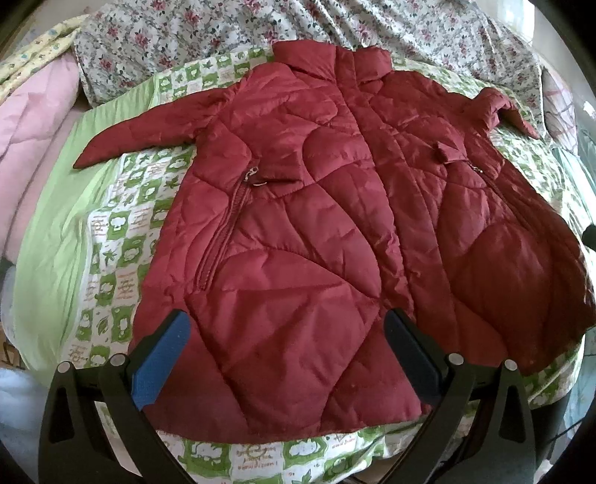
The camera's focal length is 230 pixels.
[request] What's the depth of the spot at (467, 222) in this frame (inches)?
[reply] Depth: 7.7 inches.
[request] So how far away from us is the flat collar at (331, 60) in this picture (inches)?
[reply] Maybe 14.3 inches.
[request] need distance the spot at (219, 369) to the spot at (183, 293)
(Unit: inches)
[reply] That's roughly 3.0 inches.
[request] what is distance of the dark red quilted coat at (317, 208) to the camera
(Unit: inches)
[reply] I'd say 8.9 inches.
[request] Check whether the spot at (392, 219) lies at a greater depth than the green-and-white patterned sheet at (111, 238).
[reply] No
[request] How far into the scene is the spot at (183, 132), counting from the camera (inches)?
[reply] About 12.5 inches from the camera.
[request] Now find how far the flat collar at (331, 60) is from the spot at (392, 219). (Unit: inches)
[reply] The distance is about 15.3 inches.
